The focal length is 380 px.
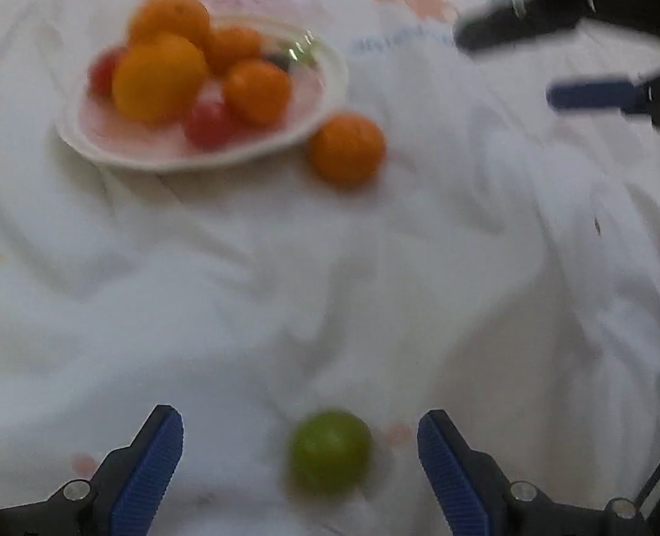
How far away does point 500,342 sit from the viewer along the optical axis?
0.17 meters

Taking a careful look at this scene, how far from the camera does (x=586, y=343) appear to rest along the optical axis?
0.17 meters

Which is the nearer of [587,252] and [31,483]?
[31,483]

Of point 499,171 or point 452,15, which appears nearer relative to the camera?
point 499,171

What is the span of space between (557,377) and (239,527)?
15.8cm

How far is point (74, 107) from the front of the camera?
0.20 m

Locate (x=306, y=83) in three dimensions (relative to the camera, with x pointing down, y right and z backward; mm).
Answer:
(-133, -14, -252)

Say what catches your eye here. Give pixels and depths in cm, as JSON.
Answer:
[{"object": "white plate", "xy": [328, 96], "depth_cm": 22.9}, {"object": "green grape", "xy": [330, 453], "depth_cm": 12.2}]

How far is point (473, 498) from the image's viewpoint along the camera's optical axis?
69 millimetres

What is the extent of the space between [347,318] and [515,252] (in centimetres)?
10.4

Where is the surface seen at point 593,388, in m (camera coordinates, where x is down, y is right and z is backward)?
(0.059, 0.143, -0.162)

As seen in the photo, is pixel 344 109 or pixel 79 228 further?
pixel 344 109

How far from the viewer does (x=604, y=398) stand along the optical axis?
0.534 ft

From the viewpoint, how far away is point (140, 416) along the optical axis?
0.13 m

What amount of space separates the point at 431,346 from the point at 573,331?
8.4 centimetres

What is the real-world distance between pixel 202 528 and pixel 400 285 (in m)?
0.14

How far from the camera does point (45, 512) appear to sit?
0.168 ft

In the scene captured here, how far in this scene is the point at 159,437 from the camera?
0.09 metres
